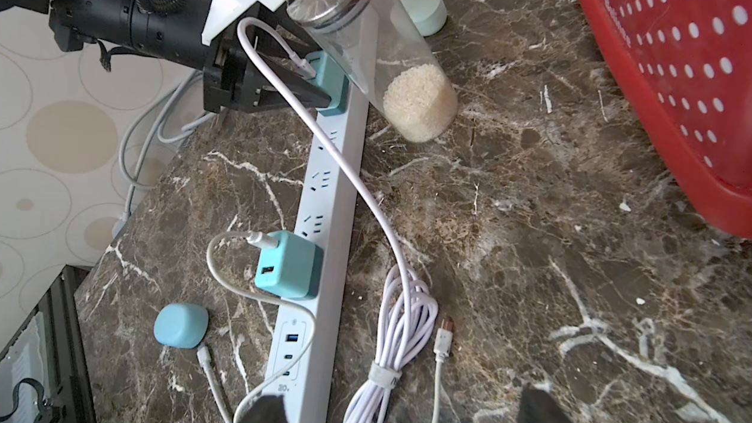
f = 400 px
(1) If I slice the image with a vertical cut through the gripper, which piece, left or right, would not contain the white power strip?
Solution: Right
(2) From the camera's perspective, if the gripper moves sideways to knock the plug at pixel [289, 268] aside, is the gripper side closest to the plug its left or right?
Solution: Left
